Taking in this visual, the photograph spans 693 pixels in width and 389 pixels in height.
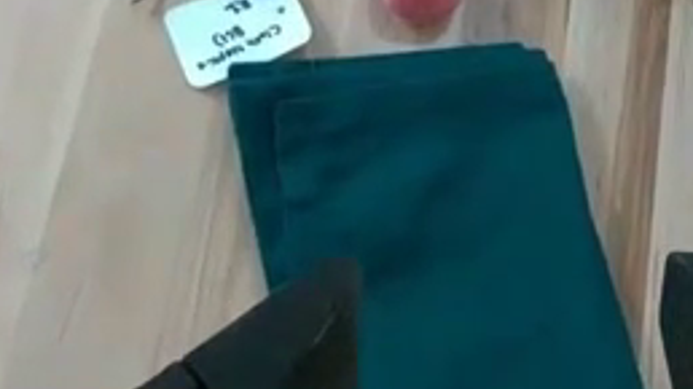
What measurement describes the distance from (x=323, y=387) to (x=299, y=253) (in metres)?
0.228

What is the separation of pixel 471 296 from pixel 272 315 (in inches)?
9.34

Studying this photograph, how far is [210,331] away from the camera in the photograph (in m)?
0.318

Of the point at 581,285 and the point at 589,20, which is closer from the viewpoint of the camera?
the point at 581,285

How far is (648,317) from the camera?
0.328 meters

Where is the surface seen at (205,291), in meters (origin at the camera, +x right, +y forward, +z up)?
(-0.049, 0.321, -0.034)

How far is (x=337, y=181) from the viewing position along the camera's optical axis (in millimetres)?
317

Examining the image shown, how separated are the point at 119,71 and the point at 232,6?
0.049m

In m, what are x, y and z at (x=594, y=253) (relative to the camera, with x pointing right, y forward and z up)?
(0.094, 0.322, -0.022)

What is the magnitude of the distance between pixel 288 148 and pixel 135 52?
2.87 inches

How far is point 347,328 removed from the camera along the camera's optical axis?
0.091m

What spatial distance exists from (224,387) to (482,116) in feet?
0.881

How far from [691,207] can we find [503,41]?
101mm

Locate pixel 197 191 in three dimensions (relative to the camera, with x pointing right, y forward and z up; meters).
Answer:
(-0.053, 0.327, 0.001)

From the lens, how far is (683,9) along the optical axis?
1.167ft

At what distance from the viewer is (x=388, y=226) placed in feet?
1.044

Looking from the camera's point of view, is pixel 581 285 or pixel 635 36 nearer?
pixel 581 285

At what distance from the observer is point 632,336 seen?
1.070 ft

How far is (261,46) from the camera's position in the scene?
33.6 centimetres

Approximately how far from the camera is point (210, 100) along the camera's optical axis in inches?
13.17
